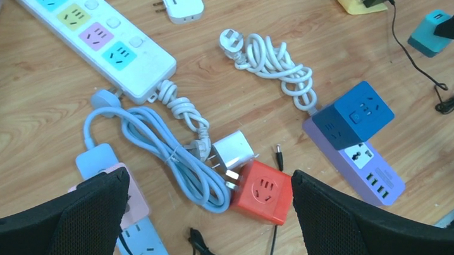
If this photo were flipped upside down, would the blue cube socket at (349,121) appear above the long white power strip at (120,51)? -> Yes.
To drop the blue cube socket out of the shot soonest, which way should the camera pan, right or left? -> Left.
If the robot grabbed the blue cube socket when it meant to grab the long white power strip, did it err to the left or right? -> Right.
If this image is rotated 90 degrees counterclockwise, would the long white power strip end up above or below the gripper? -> Below.
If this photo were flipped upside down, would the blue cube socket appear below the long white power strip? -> No.
